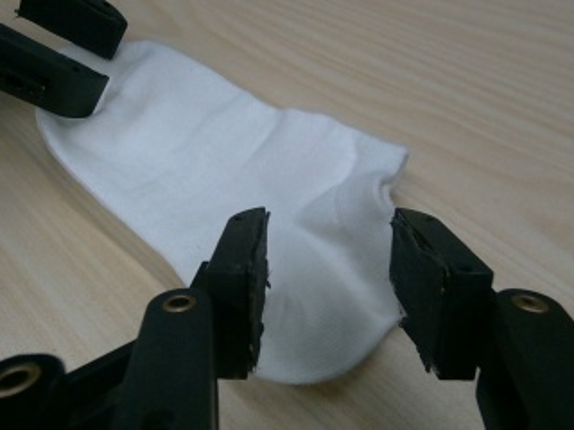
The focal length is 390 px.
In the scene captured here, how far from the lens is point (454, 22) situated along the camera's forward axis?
0.693 ft

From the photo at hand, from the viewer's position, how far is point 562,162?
0.16 m

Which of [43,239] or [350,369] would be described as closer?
[350,369]

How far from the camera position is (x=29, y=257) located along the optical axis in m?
0.15

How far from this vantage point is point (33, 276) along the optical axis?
0.465ft

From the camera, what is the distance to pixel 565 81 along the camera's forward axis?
0.18 metres

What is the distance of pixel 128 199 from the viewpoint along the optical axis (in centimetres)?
14.7

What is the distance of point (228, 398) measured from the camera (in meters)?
0.11

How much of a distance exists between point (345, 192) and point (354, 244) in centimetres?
1.8

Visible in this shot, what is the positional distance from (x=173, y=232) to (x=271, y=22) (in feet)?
0.48

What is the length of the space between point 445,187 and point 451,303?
0.09 metres

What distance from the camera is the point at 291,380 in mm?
103

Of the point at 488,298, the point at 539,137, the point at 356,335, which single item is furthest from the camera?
the point at 539,137

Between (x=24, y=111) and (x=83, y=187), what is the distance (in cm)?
6.9

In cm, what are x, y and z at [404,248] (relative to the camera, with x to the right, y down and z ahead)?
(2.7, 0.8, 8.8)

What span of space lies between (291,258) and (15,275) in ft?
0.34

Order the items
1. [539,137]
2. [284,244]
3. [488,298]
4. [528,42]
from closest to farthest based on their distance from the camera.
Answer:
1. [488,298]
2. [284,244]
3. [539,137]
4. [528,42]

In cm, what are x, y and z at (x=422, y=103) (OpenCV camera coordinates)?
(6.3, -5.2, 17.9)

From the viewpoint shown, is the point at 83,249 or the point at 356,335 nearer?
the point at 356,335

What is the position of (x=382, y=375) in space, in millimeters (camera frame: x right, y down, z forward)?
(29, 49, 117)

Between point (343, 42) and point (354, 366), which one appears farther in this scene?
point (343, 42)

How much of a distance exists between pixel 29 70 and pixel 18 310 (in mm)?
87

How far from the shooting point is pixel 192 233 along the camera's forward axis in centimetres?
13.2
